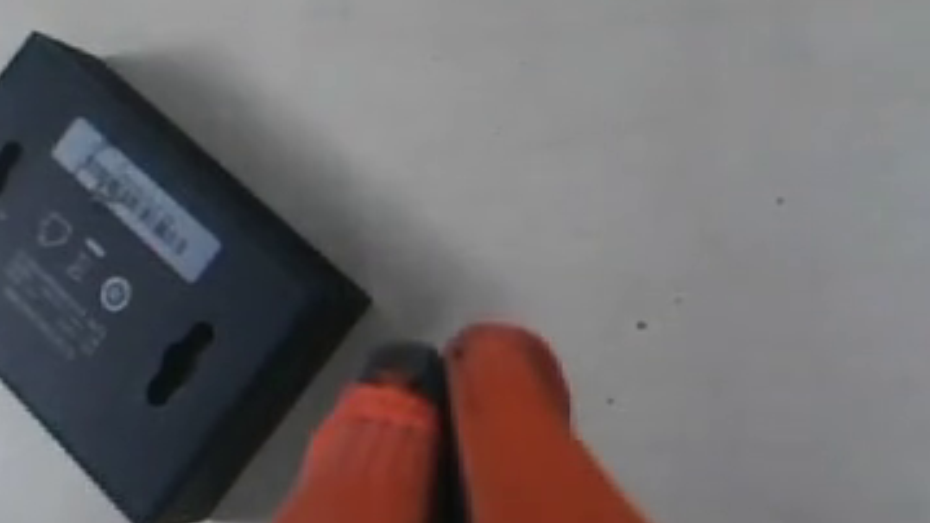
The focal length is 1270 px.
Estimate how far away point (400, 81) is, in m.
0.254
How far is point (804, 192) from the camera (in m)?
0.226
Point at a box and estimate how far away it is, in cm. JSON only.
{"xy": [115, 267], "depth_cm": 23.6}
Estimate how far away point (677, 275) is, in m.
0.229
